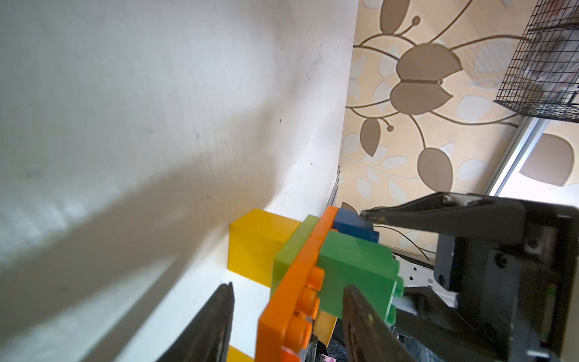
For the tool tip to get to the yellow block at [253, 241], move it 21 millimeters to the left, 2 millimeters up and 31 millimeters forward.
The along-axis distance from the fingertips to the translucent lime brick at [294, 247] works out to 21 millimeters.
Taken left-right from the claw, the translucent lime brick at [294, 247] is located 3 millimeters to the right.
